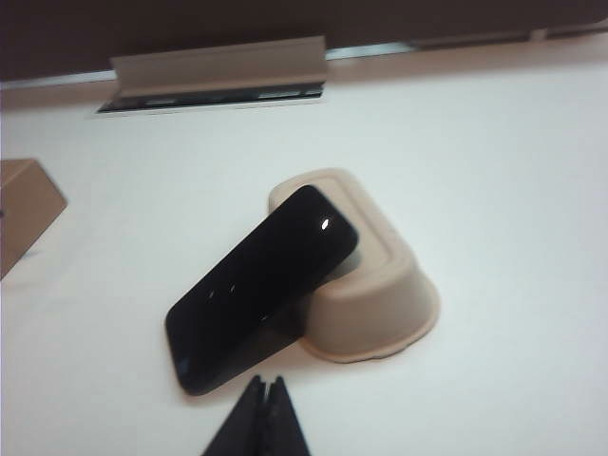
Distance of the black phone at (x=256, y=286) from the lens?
The black phone at (x=256, y=286) sits about 30.8 centimeters away.
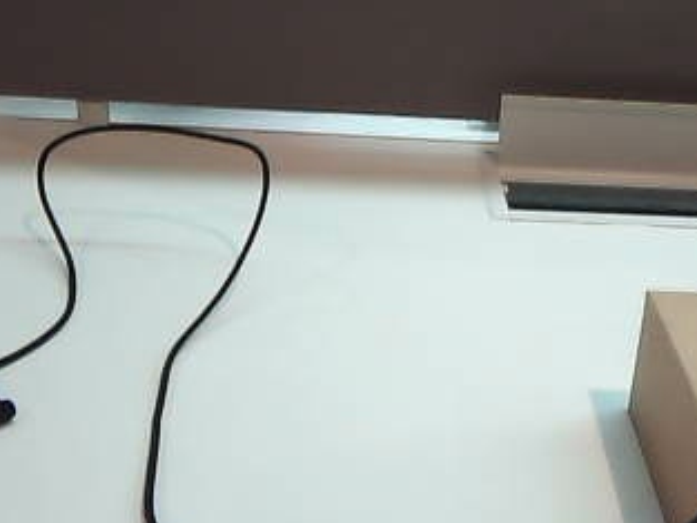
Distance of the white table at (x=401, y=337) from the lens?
The white table at (x=401, y=337) sits about 53.5 centimeters away.
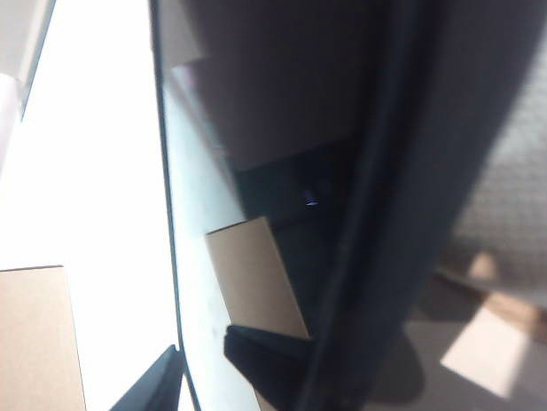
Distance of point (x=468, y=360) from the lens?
Point (x=468, y=360) sits about 10.0 centimeters away.
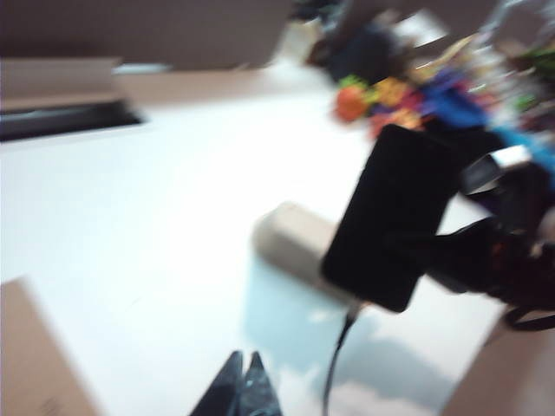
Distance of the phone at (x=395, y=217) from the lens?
The phone at (x=395, y=217) sits about 34.4 centimeters away.
